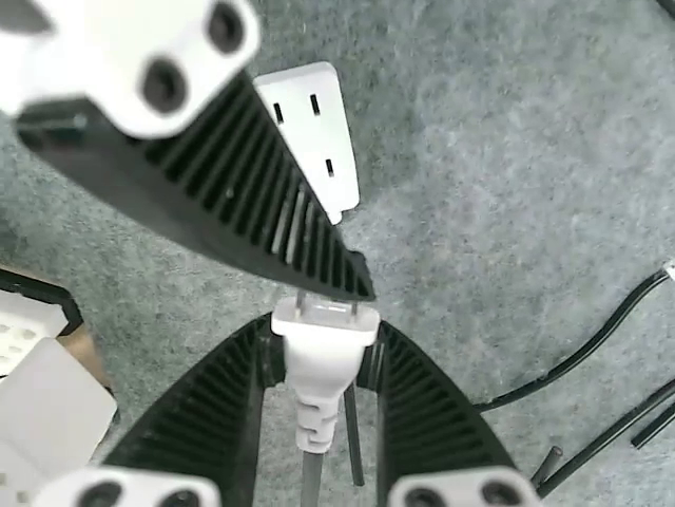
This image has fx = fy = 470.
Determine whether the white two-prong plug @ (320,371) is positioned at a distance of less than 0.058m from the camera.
no
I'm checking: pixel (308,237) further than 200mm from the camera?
no
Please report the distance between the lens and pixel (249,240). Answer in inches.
2.8in
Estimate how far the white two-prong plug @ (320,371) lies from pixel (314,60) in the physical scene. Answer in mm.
110mm
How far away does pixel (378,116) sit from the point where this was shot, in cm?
17.8cm
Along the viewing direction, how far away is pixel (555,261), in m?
0.207m
